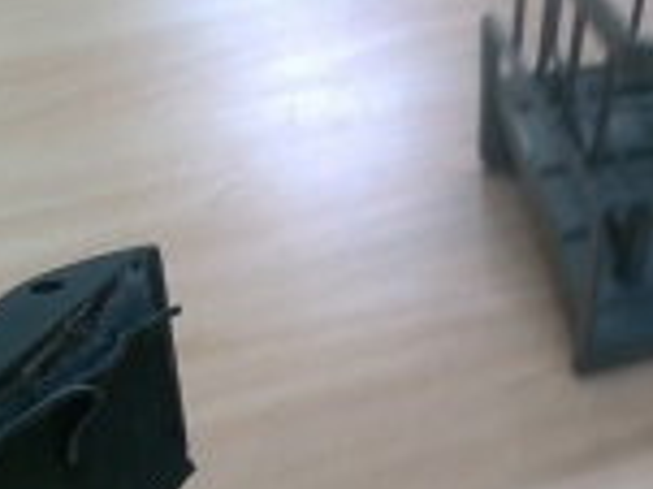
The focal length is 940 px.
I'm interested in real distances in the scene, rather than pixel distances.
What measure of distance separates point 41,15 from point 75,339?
34.5 cm

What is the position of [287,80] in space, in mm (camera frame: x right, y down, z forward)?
(-12, -61, 360)

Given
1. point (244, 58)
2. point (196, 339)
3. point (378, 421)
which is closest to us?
point (378, 421)

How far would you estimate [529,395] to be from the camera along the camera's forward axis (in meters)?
0.247

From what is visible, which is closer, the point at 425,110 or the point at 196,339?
the point at 196,339

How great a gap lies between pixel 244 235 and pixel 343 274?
35 mm

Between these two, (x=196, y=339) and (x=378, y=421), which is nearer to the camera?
(x=378, y=421)

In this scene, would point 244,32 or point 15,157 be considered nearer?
point 15,157

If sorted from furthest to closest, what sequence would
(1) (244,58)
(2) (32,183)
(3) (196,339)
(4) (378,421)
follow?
(1) (244,58) → (2) (32,183) → (3) (196,339) → (4) (378,421)

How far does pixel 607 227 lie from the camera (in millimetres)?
242

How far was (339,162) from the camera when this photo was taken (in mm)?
324

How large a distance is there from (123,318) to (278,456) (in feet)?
0.531

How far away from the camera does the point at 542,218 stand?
0.877 feet

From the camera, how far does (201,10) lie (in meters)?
0.398

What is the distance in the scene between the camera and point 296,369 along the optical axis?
0.261 meters

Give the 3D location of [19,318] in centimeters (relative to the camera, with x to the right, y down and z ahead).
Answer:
(-2.3, 0.6, 8.1)

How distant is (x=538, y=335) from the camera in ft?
0.858

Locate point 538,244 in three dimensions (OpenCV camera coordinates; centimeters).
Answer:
(6.6, 0.0, 28.8)

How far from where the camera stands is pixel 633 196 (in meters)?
0.250

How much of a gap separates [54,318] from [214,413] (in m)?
0.177

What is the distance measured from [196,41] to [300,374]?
172 millimetres

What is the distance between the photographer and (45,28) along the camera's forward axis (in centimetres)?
39.4

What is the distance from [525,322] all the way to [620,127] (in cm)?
6.6
